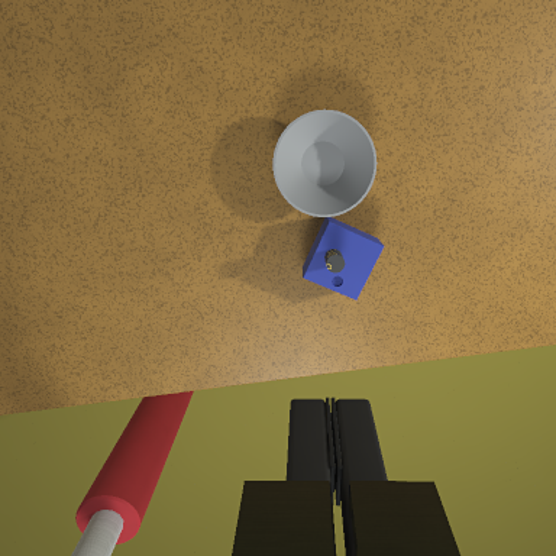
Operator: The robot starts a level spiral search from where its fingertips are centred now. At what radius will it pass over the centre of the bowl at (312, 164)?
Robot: approx. 7.8 centimetres
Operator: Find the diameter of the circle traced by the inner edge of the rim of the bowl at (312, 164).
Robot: approx. 10.4 centimetres
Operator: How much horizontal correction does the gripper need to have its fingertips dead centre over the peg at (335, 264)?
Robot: approx. 3.9 centimetres
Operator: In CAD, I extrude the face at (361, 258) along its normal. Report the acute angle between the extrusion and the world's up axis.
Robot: approx. 0 deg
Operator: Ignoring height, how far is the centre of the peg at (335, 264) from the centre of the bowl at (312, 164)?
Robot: approx. 10.0 centimetres
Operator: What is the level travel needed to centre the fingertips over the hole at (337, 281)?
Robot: approx. 6.3 centimetres
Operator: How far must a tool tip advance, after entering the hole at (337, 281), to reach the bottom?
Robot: approx. 0.5 centimetres
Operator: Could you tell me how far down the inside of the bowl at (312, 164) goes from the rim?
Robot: approx. 3.3 centimetres
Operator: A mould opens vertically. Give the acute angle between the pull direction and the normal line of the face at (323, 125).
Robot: approx. 50 deg
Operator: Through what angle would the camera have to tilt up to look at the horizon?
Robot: approx. 72 deg
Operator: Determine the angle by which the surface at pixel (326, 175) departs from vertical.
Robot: approx. 89 deg
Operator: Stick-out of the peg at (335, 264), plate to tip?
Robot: approx. 2.6 centimetres
